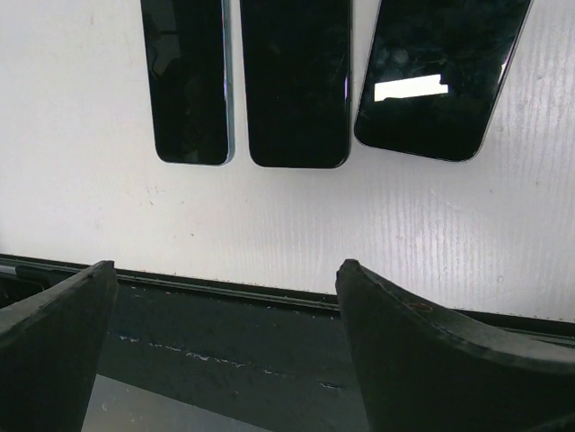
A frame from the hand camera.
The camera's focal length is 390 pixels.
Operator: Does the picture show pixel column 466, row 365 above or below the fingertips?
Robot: below
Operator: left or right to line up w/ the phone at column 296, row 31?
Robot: right
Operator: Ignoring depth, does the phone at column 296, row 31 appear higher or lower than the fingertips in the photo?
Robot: higher
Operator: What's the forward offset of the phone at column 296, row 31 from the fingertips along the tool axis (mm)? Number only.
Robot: 165
